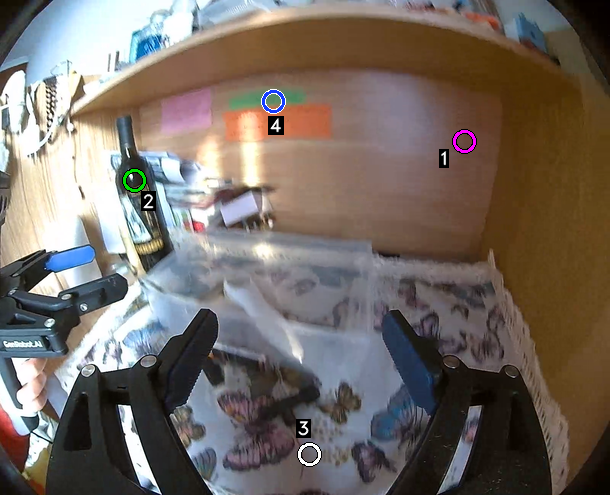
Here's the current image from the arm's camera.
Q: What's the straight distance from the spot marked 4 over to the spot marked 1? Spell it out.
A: three hundred forty-two millimetres
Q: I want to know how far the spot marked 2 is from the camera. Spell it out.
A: two hundred ninety-six millimetres
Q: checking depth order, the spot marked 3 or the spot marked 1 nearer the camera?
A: the spot marked 3
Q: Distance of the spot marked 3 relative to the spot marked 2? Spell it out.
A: four hundred twenty-three millimetres
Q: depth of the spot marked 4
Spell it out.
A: three hundred fifty-four millimetres
